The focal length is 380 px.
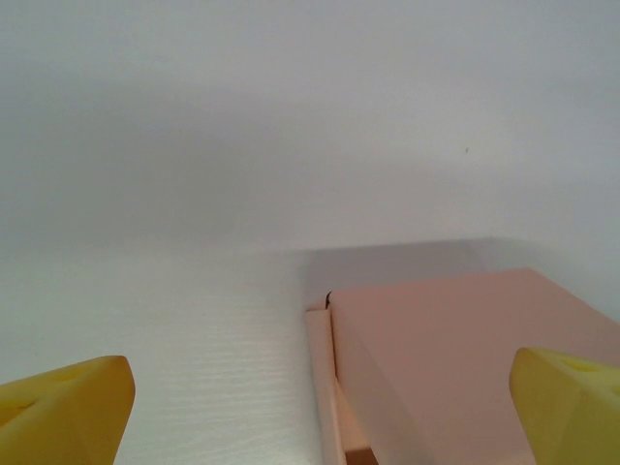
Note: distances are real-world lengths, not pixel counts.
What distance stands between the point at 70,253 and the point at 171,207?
0.192 ft

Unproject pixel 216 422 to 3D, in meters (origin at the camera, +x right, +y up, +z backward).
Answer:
(-0.050, -0.105, -0.208)

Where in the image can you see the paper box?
[455,349]

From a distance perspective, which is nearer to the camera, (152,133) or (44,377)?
(44,377)

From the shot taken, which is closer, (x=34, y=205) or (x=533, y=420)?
(x=533, y=420)

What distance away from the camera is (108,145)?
0.22m

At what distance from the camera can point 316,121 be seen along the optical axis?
10.52 inches

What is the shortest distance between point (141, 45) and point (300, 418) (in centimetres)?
25.1

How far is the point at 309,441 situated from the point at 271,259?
0.11m

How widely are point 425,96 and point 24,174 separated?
0.913ft

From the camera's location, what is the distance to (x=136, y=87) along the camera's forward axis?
0.766 ft

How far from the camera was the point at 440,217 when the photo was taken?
28.3 centimetres

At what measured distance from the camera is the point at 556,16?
373 millimetres

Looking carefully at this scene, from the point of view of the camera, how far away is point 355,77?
28.5 cm

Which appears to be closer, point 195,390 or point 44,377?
point 44,377

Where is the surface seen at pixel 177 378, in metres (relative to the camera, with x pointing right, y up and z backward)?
(-0.071, -0.080, -0.207)

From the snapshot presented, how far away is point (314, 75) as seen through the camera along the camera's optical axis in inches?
10.81

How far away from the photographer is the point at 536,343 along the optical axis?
0.17 metres
